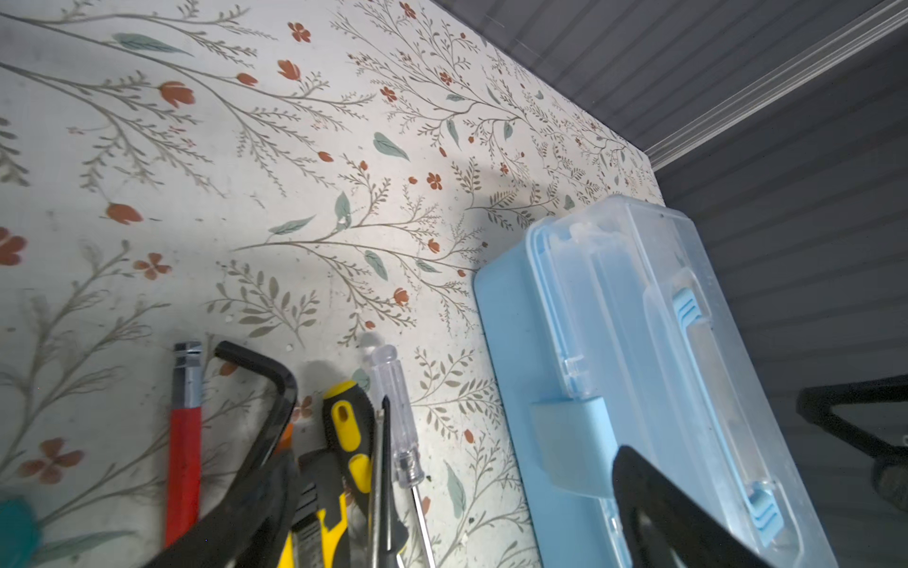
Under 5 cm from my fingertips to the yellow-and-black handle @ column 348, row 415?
no
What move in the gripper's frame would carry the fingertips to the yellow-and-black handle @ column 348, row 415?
left 5.2 cm, then down 3.8 cm, then forward 5.4 cm
